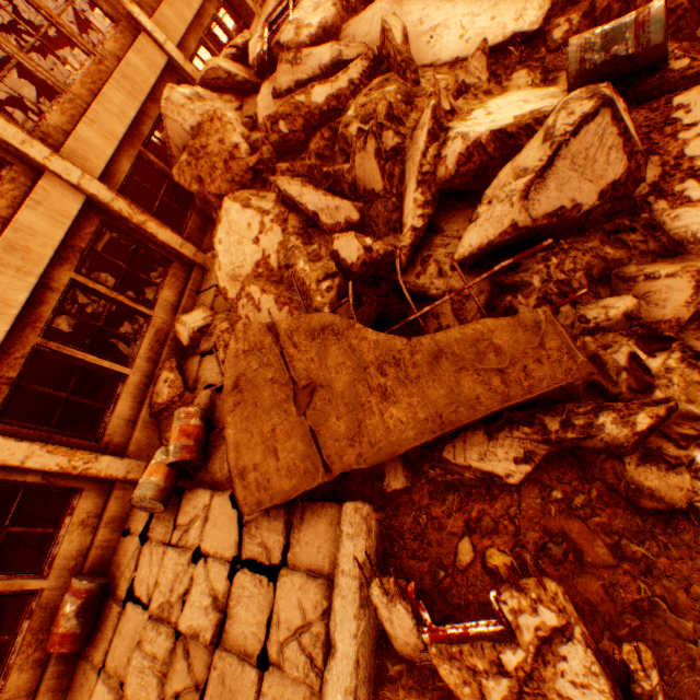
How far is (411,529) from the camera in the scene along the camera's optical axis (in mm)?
3342

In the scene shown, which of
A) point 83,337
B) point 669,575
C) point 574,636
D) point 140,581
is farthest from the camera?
point 83,337

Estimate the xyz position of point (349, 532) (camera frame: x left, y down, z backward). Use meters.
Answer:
(0.01, 1.89, -3.62)

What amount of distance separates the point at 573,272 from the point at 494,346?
54.1 inches

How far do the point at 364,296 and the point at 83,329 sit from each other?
13.2 meters

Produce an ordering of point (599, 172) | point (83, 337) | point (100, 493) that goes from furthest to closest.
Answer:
point (83, 337), point (100, 493), point (599, 172)

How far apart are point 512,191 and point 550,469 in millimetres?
2514

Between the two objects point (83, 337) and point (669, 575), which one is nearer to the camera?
point (669, 575)

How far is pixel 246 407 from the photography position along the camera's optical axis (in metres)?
4.14

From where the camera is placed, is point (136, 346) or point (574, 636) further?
point (136, 346)

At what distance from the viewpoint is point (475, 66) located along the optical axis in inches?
206

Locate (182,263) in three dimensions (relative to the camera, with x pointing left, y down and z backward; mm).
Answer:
(4044, -2094, -8430)

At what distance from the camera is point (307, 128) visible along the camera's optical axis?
239 inches

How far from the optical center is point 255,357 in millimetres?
4074

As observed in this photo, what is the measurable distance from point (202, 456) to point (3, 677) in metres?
4.07

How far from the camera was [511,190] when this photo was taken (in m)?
3.09

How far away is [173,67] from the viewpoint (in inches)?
363

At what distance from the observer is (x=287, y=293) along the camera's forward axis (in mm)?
5434

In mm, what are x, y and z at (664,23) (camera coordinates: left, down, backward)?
(-3085, -3203, -3434)

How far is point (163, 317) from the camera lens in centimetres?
783

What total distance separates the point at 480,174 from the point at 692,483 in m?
3.34

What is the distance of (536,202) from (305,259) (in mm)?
3266
